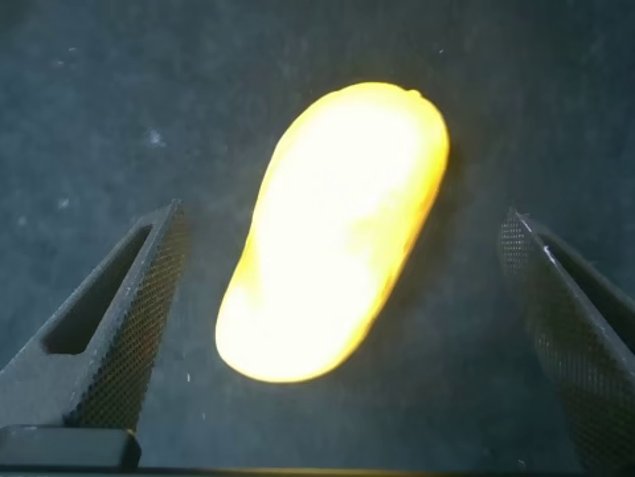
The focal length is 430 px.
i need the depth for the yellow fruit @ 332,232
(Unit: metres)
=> 0.134
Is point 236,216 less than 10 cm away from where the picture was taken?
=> No
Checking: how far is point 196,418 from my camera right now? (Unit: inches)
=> 8.1
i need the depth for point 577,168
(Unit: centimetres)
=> 16.2
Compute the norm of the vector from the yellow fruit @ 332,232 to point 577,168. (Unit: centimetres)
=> 10.0
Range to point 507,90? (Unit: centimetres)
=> 15.9
